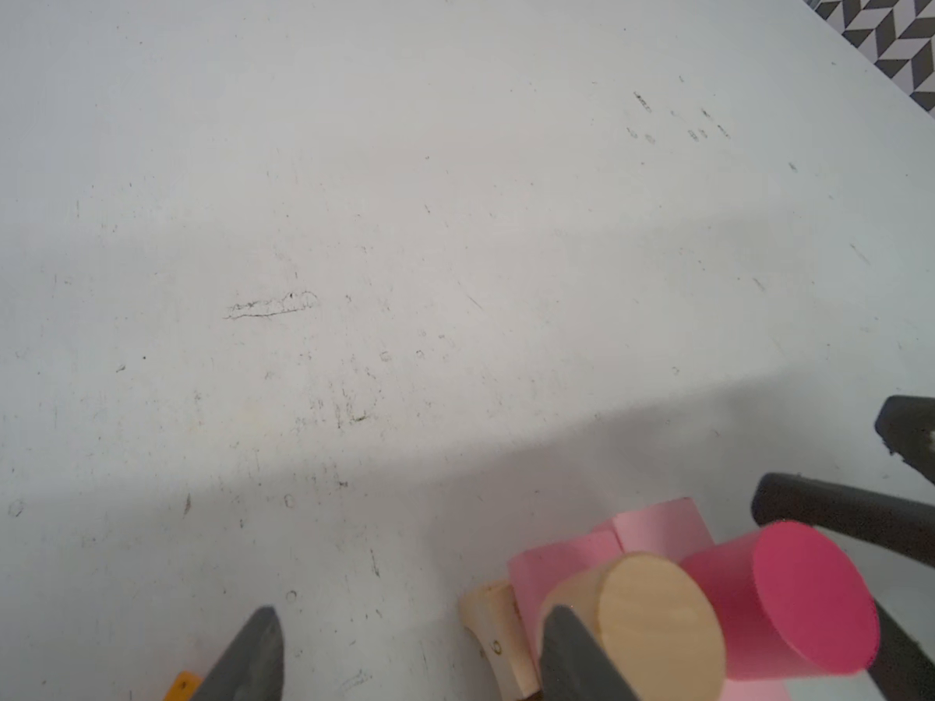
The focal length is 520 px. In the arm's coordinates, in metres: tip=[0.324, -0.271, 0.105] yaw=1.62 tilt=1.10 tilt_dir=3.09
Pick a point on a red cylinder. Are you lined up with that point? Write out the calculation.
Red cylinder: pixel (783, 585)
Going straight down, the gripper lands at: (346, 685)
Gap right in the picture ≈ 0.085 m
Gap up in the picture ≈ 0.011 m
Picture right, in the arm's axes = (cos(yaw), sin(yaw)) = (cos(1.62), sin(1.62)) = (-0.049, 0.999)
Picture up, in the arm's axes = (-sin(yaw), cos(yaw)) = (-0.999, -0.049)
Move = gap right × picture right + gap up × picture up = 0.085 × (-0.049, 0.999) + 0.011 × (-0.999, -0.049) = (-0.015, 0.084) m
New position = tip + move = (0.324, -0.271) + (-0.015, 0.084) = (0.309, -0.187) m
Length of the move = √((-0.015)² + 0.084²) = 0.085 m
Lined up (within 0.02 m)? 0.085 ≥ 0.02, so no
